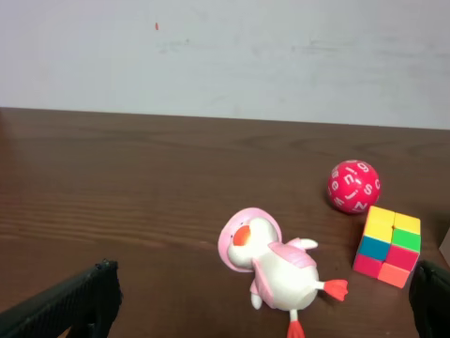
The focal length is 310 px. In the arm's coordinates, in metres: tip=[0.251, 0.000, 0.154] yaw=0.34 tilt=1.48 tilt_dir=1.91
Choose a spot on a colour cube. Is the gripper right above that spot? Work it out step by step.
Colour cube: pixel (386, 257)
Where the gripper would land: below the image
Offset right in the image ≈ 0.122 m
Offset up in the image ≈ 0.133 m
Image right, in the arm's axes = (cos(yaw), sin(yaw)) = (cos(0.34), sin(0.34)) = (0.943, 0.333)
Image up, in the arm's axes = (-sin(yaw), cos(yaw)) = (-0.333, 0.943)
Move = offset right * image right + offset up * image up = 0.122 * (0.943, 0.333) + 0.133 * (-0.333, 0.943) = (0.071, 0.166) m
Goal = tip + move = (0.251, 0.000) + (0.071, 0.166) = (0.322, 0.166) m
Distance to move = sqrt(0.071^2 + 0.166^2) = 0.181 m
Lined up (within 0.02 m)? 0.181 >= 0.02, so no
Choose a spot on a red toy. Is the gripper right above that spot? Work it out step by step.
Red toy: pixel (353, 184)
Where the gripper would land: below the image
Offset right in the image ≈ 0.110 m
Offset up in the image ≈ 0.223 m
Image right, in the arm's axes = (cos(yaw), sin(yaw)) = (cos(0.34), sin(0.34)) = (0.943, 0.333)
Image up, in the arm's axes = (-sin(yaw), cos(yaw)) = (-0.333, 0.943)
Move = offset right * image right + offset up * image up = 0.110 * (0.943, 0.333) + 0.223 * (-0.333, 0.943) = (0.029, 0.247) m
Goal = tip + move = (0.251, 0.000) + (0.029, 0.247) = (0.280, 0.247) m
Distance to move = sqrt(0.029^2 + 0.247^2) = 0.249 m
Lined up (within 0.02 m)? 0.249 >= 0.02, so no
